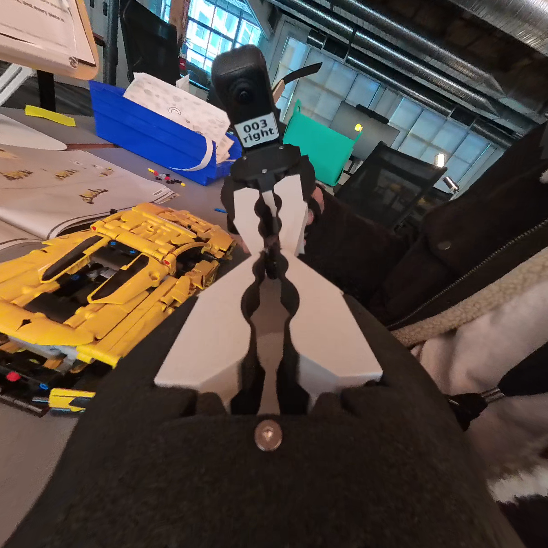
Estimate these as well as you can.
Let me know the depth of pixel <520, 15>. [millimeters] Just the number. 2313
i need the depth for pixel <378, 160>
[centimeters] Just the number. 132.1
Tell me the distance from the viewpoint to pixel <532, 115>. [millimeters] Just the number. 3909
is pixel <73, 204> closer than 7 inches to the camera no
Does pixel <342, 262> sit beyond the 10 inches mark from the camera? yes
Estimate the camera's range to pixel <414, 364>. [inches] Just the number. 2.7
